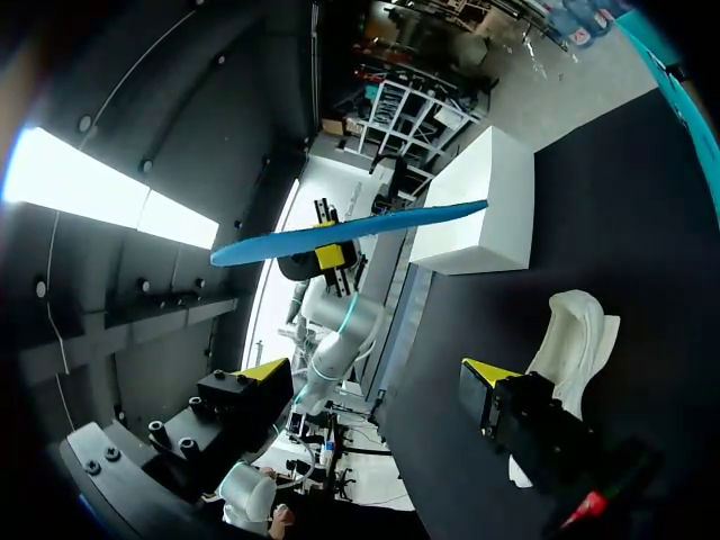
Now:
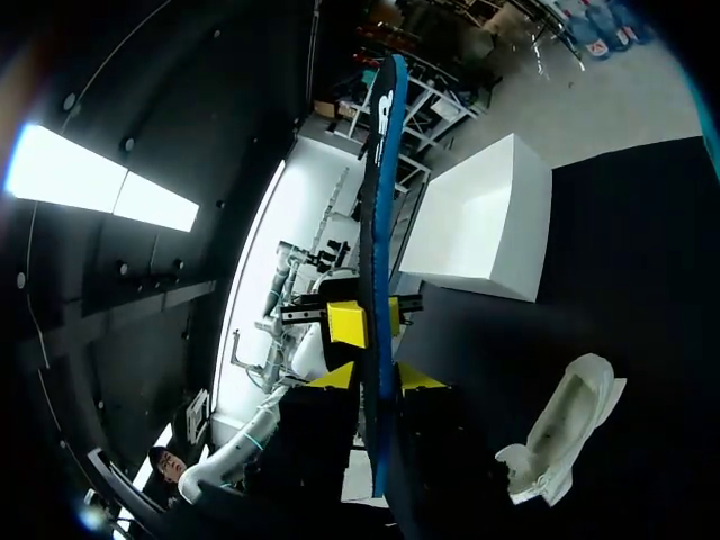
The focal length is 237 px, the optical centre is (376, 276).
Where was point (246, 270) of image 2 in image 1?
[267, 287]
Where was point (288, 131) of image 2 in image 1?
[299, 150]
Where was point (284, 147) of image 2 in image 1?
[296, 167]
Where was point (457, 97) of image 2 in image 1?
[458, 104]
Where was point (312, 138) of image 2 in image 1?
[323, 157]
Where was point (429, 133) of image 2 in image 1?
[435, 142]
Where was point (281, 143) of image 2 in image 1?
[294, 162]
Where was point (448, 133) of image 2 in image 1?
[453, 141]
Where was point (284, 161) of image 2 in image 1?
[297, 180]
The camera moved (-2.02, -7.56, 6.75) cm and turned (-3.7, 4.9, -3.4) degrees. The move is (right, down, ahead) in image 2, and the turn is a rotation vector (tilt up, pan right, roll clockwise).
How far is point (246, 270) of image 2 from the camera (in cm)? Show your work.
Match in image 1: (267, 287)
Lens distortion: too large to triangulate
Depth ≈ 429.7 cm
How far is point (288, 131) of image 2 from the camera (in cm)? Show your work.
Match in image 1: (299, 150)
Lens distortion: too large to triangulate
Depth ≈ 412.5 cm
